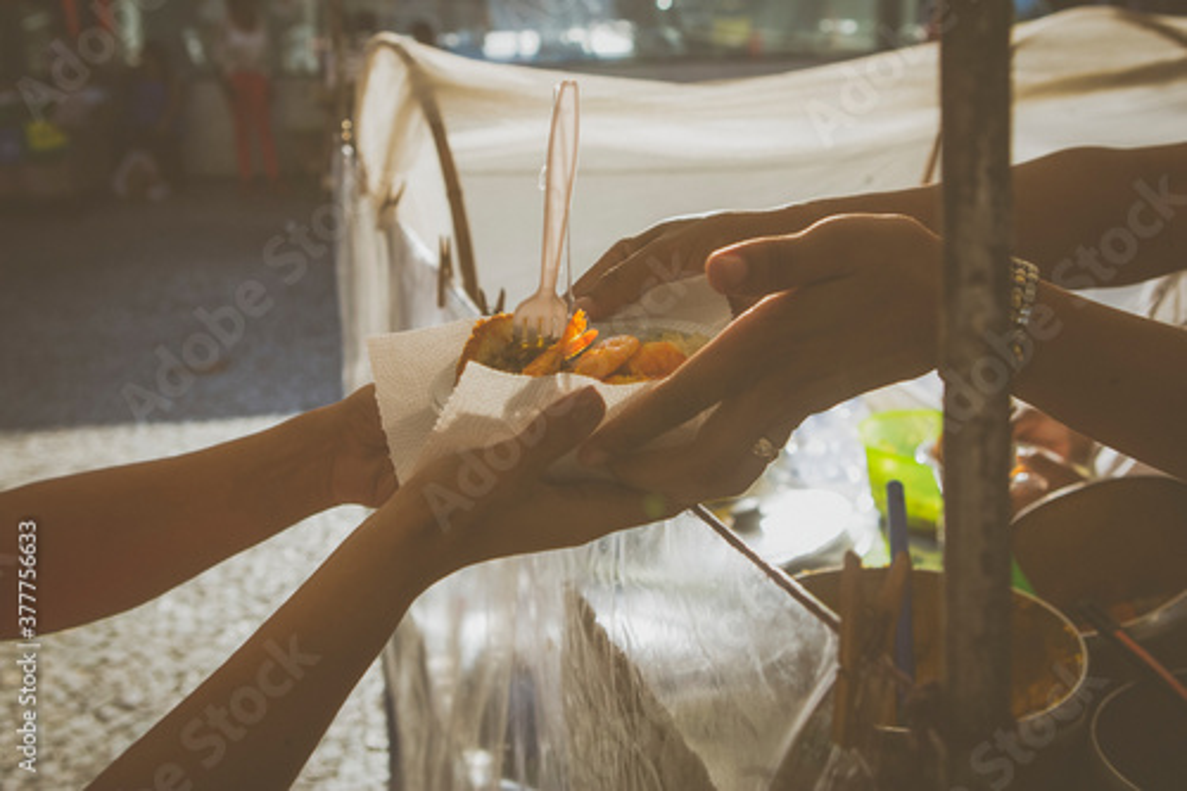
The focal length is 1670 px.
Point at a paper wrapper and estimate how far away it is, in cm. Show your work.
Pixel: (506, 395)
Opposite edges: (383, 414), (730, 314)
Span in the image = √((730 − 383)² + (414 − 314)²) = 361 px
Physical span ≈ 16.9 cm
Distance from the camera = focal length × physical span / span in the image = 1670 × 16.9 / 361 = 78.2 cm
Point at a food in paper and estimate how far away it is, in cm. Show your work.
Pixel: (578, 352)
Opposite edges: (464, 347), (701, 345)
Span in the image = √((701 − 464)² + (347 − 345)²) = 237 px
Physical span ≈ 11.0 cm
Distance from the camera = focal length × physical span / span in the image = 1670 × 11.0 / 237 = 77.5 cm
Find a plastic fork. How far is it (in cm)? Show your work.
Pixel: (554, 222)
Opposite edges: (537, 338), (570, 81)
Span in the image = √((570 − 537)² + (338 − 81)²) = 259 px
Physical span ≈ 11.9 cm
Distance from the camera = focal length × physical span / span in the image = 1670 × 11.9 / 259 = 76.7 cm
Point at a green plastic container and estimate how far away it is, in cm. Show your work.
Pixel: (905, 462)
Opposite edges: (891, 412), (922, 530)
Span in the image = √((922 − 891)² + (530 − 412)²) = 122 px
Physical span ≈ 8.0 cm
Distance from the camera = focal length × physical span / span in the image = 1670 × 8.0 / 122 = 109.5 cm
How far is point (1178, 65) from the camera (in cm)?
132.5
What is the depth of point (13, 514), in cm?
86.3
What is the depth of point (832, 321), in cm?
69.3
